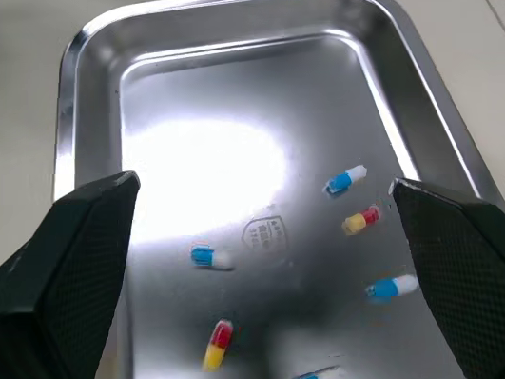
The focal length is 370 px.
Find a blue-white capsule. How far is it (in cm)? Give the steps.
Location: (203, 256)
Edges: (191, 254), (231, 261)
Size in the image = √((231 - 191)² + (261 - 254)²) = 41 px
Physical size ≈ 2.0 cm
Distance = focal length · physical size / size in the image = 370 · 2.0 / 41 = 18.0 cm
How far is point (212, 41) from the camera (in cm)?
24.6
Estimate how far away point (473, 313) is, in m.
0.069
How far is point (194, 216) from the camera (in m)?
0.197
